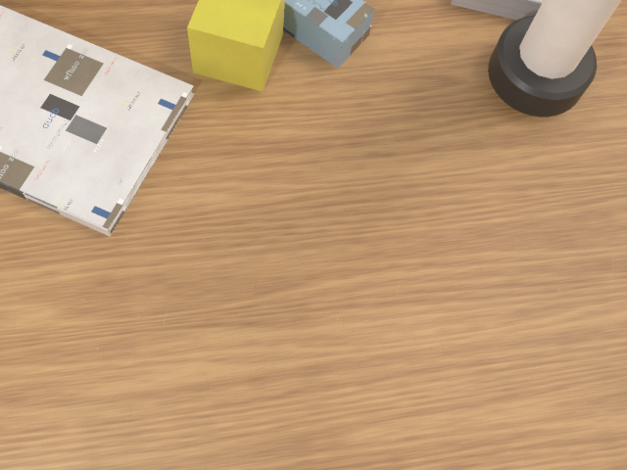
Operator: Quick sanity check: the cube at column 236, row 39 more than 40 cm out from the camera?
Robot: Yes.
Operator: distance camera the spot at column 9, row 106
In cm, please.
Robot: The depth of the spot at column 9, row 106 is 59.6 cm.
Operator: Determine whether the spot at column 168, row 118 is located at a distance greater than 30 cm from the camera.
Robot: Yes.
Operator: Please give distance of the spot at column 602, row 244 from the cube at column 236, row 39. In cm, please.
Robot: The Euclidean distance from the spot at column 602, row 244 to the cube at column 236, row 39 measures 33.2 cm.
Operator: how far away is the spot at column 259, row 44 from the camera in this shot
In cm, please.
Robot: The spot at column 259, row 44 appears at a camera distance of 57.7 cm.
